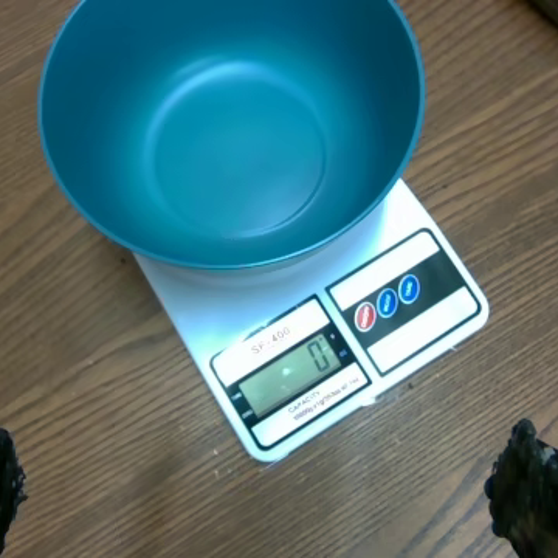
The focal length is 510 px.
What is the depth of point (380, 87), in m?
0.243
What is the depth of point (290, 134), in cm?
27.9
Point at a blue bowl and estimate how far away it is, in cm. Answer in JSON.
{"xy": [230, 109], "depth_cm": 28.4}
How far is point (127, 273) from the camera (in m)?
0.302
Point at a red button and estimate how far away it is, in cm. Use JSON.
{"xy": [365, 316], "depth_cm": 27.0}
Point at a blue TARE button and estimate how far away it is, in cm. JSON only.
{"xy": [409, 287], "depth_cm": 27.4}
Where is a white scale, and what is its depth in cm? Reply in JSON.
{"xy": [306, 332], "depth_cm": 26.8}
